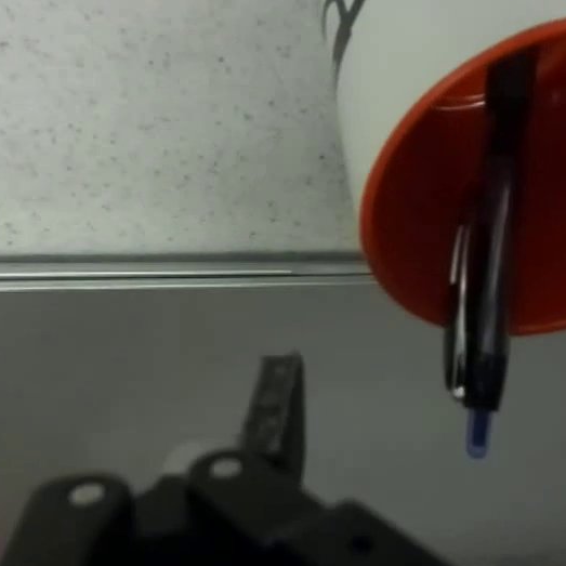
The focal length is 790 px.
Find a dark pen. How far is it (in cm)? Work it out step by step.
Pixel: (490, 254)
Opposite edges: (453, 251), (511, 256)
Size in pixels = sqrt((511 - 453)^2 + (256 - 251)^2) = 58 px
True size: about 1.3 cm
Depth = focal length * true size / size in pixels = 790 * 1.3 / 58 = 17.7 cm
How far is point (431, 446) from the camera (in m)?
0.369
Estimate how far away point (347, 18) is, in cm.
17.8
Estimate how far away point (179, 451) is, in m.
0.345
